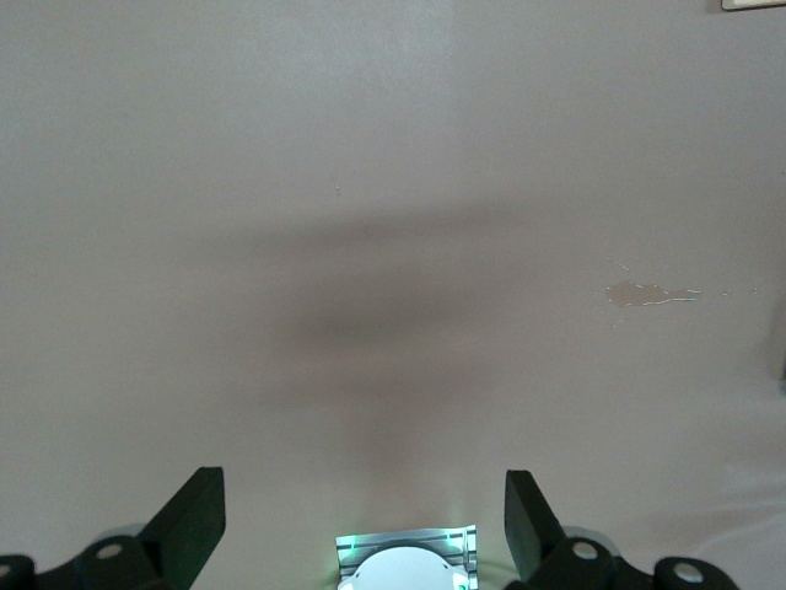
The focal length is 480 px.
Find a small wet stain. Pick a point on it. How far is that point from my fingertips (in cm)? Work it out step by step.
Where the fingertips would meet: at (366, 480), depth ~ 16.4 cm
Small wet stain: at (626, 294), depth ~ 53.9 cm
Forward = object depth - fingertip depth = 53.9 - 16.4 = 37.5 cm
Right of the fingertips ~ 27.2 cm
Down from the fingertips ~ -6.9 cm
Total distance = sqrt(forward**2 + right**2 + down**2) = sqrt(37.5**2 + 27.2**2 + (-6.9)**2) = 46.8 cm
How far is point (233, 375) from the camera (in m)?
0.55
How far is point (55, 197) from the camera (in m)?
0.47
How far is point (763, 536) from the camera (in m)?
0.68
